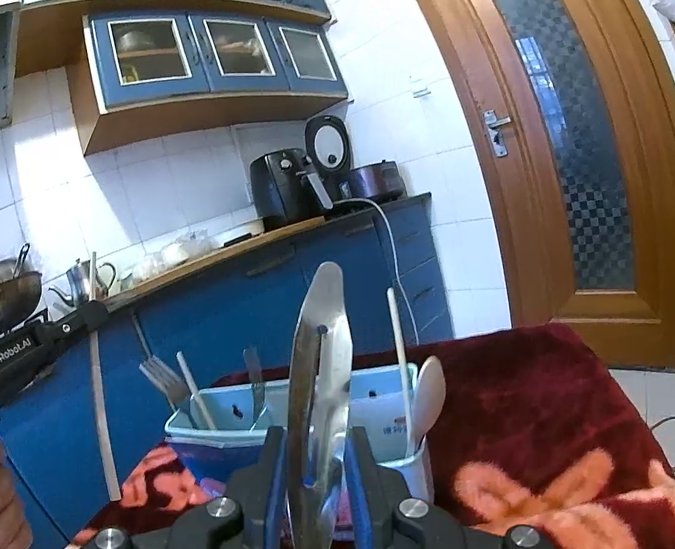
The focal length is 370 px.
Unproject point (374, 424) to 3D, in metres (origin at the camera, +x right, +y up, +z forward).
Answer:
(0.029, -0.111, 0.260)

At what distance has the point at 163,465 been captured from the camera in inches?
14.89

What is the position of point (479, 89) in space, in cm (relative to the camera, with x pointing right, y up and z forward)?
(53.6, 72.4, 121.7)

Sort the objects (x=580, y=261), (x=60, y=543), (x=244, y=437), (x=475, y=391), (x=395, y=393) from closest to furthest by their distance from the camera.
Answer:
(x=244, y=437)
(x=395, y=393)
(x=475, y=391)
(x=60, y=543)
(x=580, y=261)

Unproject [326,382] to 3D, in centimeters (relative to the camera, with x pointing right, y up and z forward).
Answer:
(-0.3, -3.6, 12.2)

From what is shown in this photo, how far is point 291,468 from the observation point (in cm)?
10.3

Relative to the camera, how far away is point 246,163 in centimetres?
151.8

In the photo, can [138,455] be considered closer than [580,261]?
Yes

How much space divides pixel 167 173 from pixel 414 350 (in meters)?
1.157

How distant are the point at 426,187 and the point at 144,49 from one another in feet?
3.953

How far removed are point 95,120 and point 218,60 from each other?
0.470 m

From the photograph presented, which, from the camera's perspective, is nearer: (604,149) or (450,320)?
(604,149)

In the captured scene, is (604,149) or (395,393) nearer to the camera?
(395,393)

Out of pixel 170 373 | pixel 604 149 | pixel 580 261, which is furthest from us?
pixel 580 261

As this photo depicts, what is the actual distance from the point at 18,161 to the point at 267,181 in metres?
0.894

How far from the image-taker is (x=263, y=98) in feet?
4.209

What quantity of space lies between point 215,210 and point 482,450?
132.8 centimetres

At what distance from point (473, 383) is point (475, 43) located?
1329 millimetres

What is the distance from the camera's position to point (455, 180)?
1.444 m

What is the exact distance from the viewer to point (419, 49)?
1316mm

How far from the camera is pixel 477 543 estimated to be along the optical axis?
0.059 metres

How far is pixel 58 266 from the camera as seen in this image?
36.99 inches

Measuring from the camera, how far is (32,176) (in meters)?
0.887
